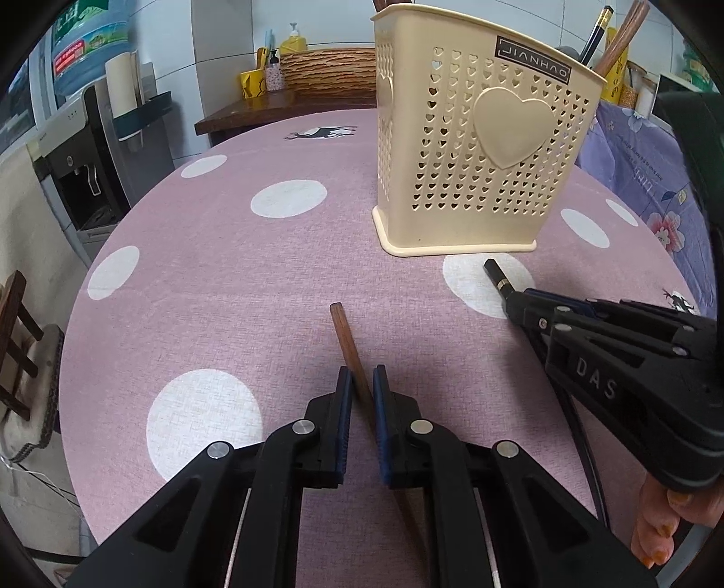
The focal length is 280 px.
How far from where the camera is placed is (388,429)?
0.08 metres

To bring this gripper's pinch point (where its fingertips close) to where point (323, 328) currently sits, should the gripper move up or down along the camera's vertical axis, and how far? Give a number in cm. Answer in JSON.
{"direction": "up", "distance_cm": 2.1}

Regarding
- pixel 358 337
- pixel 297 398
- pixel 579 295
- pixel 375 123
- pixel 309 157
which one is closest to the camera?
pixel 297 398

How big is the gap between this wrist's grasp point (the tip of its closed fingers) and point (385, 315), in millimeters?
39

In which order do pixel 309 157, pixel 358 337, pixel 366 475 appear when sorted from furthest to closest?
pixel 309 157, pixel 358 337, pixel 366 475

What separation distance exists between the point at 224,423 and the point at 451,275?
158 millimetres

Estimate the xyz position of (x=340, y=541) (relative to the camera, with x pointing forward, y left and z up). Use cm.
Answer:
(8.3, 0.9, -9.8)

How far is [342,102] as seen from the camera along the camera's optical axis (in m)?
0.52

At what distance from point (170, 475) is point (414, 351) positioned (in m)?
0.14

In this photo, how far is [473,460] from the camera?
0.208 ft

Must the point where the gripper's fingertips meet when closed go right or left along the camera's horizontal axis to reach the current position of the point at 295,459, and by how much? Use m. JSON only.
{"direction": "left", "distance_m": 0.018}

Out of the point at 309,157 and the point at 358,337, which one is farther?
the point at 309,157

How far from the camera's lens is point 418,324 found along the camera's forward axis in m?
0.15

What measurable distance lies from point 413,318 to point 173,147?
3.084 feet

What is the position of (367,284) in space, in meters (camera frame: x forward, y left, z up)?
(0.168, -0.003, 0.011)

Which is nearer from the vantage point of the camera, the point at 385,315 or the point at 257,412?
the point at 257,412

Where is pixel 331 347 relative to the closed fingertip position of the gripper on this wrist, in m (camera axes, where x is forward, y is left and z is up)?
(0.011, 0.016, 0.012)

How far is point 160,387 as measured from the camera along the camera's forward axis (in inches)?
4.75

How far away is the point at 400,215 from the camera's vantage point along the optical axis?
0.531 feet

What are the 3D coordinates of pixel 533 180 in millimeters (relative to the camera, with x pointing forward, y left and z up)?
(143, -110, 80)

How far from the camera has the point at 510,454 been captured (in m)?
0.06

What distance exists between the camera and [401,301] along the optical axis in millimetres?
160

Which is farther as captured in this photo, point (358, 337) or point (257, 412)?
point (358, 337)

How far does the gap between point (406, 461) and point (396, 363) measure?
0.07m

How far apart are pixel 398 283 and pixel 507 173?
98 millimetres

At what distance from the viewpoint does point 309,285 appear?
16.7 cm

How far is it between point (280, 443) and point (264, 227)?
0.589 feet
